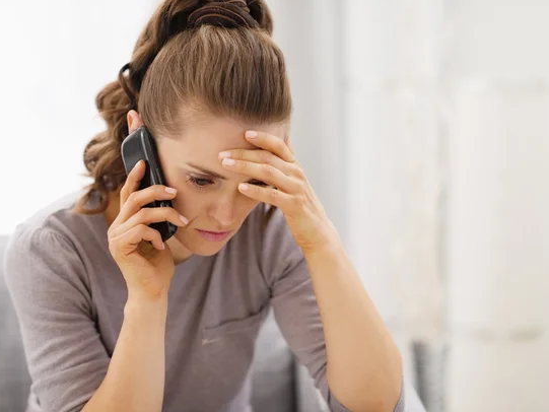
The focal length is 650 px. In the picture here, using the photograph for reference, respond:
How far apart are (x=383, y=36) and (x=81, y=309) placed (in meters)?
1.12

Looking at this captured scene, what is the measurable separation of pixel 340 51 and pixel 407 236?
557 millimetres

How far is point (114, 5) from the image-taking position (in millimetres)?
1780

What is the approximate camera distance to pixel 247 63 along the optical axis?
95 centimetres

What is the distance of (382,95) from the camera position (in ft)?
5.92

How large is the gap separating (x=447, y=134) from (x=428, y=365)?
0.67m

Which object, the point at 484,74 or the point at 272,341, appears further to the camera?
the point at 484,74

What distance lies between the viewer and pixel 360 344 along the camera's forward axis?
1.06 metres

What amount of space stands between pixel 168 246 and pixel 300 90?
0.78 metres

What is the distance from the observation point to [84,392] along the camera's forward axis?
100 centimetres

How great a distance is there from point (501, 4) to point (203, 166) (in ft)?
4.04

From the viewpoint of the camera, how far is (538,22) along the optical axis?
178 centimetres

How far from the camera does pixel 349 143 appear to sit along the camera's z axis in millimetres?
1851

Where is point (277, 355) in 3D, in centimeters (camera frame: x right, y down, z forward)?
(1, 34, 148)

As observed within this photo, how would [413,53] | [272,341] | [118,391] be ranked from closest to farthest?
[118,391] < [272,341] < [413,53]

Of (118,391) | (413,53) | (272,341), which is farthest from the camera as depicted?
(413,53)

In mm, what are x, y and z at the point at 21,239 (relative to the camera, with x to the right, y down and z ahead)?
(-418, 56, 1080)

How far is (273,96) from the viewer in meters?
0.96

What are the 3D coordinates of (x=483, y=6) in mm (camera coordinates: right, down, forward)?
(579, -553, 1800)

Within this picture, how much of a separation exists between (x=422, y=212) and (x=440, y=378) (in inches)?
19.5

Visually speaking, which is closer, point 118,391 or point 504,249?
point 118,391

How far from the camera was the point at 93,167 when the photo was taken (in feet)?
3.83

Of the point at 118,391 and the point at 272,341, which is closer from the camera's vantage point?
the point at 118,391
